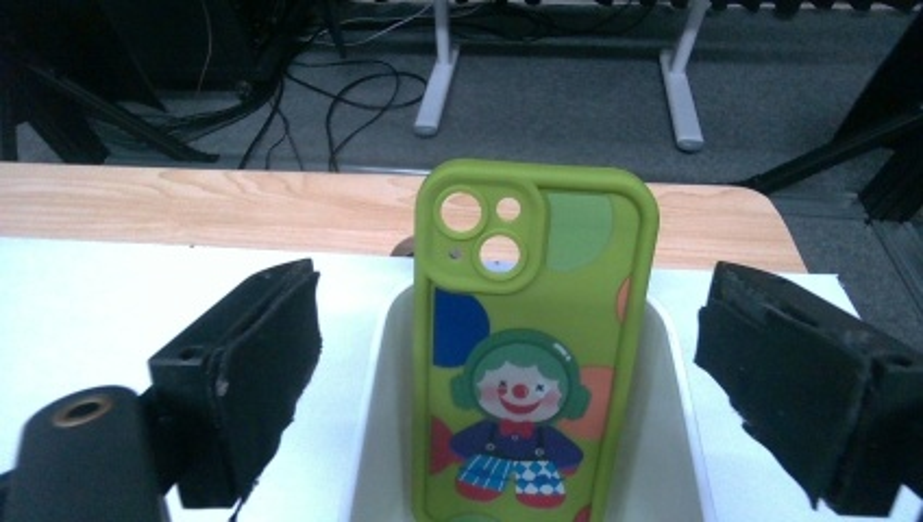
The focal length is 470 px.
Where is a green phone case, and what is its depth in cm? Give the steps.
Position in the image: (534, 327)
Edge pixels: (414, 341), (636, 341)
Apparent size = 636 − 414 = 222 px
True size ≈ 7.5 cm
Depth = focal length × true size ÷ apparent size = 470 × 7.5 ÷ 222 = 15.9 cm
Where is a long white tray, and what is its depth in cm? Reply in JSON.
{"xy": [678, 436], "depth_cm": 14.3}
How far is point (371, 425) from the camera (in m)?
0.142
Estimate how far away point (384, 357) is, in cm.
15.8
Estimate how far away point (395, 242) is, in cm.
32.8
